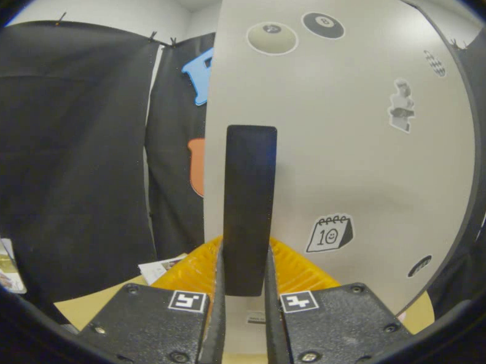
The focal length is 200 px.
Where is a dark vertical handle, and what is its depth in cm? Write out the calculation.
Position in the image: (251, 140)
Endpoints: (224, 209), (272, 212)
Apparent size = √((272 − 224)² + (212 − 209)²) = 48 px
True size ≈ 3.2 cm
Distance = focal length × true size ÷ apparent size = 200 × 3.2 ÷ 48 = 13.3 cm
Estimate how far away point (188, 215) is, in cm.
93.8
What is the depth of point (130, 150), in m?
0.921
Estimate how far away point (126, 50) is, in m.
0.781
